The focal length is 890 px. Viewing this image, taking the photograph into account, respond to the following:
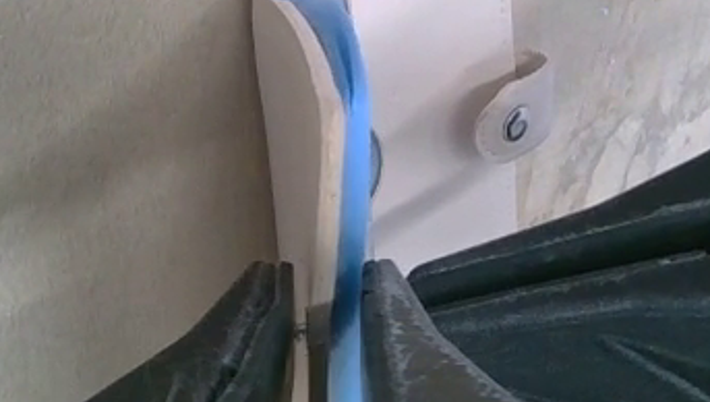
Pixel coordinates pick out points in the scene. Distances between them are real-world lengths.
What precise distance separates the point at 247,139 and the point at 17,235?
0.05 meters

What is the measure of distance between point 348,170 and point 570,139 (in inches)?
6.53

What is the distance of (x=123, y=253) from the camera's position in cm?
18.2

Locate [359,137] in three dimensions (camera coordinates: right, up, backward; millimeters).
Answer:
(1, 10, -144)

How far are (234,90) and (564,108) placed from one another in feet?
0.43

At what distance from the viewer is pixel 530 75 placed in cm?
25.9

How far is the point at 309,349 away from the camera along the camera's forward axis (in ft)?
0.45

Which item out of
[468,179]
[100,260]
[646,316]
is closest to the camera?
[646,316]

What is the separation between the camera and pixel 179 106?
181mm

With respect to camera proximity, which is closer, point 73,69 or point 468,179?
point 73,69

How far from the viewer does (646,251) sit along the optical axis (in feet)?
0.54

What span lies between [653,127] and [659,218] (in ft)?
0.58

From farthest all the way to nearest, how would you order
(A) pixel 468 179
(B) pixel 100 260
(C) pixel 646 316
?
1. (A) pixel 468 179
2. (B) pixel 100 260
3. (C) pixel 646 316

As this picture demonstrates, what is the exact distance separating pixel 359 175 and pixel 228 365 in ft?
0.17

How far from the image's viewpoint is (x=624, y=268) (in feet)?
0.53

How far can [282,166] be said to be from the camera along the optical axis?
18.3cm

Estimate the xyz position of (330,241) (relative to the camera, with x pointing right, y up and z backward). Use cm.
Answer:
(-0.4, -0.6, -13.8)

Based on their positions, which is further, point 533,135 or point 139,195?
point 533,135

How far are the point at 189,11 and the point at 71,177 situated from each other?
0.04 meters

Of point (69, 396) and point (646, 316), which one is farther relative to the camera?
point (69, 396)

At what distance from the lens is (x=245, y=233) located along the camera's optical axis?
0.20m

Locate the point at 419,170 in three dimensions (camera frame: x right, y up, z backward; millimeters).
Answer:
(17, 8, -240)

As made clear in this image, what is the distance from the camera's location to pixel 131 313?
18.9 centimetres
